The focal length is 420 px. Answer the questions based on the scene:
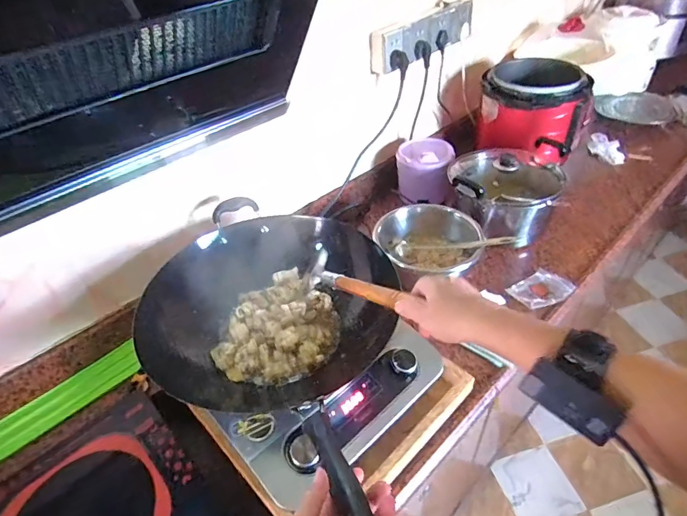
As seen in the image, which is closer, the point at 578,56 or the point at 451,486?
the point at 451,486

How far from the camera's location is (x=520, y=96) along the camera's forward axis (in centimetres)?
116.6

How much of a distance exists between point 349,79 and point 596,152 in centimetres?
89.2

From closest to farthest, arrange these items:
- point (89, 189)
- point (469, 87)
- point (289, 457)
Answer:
1. point (289, 457)
2. point (89, 189)
3. point (469, 87)

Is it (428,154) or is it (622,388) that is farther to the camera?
(428,154)

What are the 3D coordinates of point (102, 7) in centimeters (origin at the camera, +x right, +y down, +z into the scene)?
(-42.3, -43.7, 74.0)

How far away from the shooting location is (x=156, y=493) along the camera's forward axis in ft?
2.069

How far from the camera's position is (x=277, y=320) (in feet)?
2.413

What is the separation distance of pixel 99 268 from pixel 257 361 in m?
0.372

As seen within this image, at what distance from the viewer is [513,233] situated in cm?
104.8

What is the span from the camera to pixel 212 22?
58.6 centimetres

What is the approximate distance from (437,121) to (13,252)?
1173 mm

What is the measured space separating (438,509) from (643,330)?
1256 millimetres

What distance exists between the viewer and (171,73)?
1.951 feet

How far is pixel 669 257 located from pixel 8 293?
106.21 inches

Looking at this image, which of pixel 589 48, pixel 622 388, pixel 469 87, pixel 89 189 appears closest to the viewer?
pixel 622 388

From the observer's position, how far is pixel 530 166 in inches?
43.28

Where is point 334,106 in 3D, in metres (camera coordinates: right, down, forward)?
(-0.023, -0.384, 1.082)

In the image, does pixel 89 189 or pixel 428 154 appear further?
pixel 428 154

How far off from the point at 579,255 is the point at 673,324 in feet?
3.885

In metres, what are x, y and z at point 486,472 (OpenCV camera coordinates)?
(0.468, 0.701, 1.379)

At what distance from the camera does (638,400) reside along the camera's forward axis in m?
0.333

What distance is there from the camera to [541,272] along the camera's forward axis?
965 millimetres
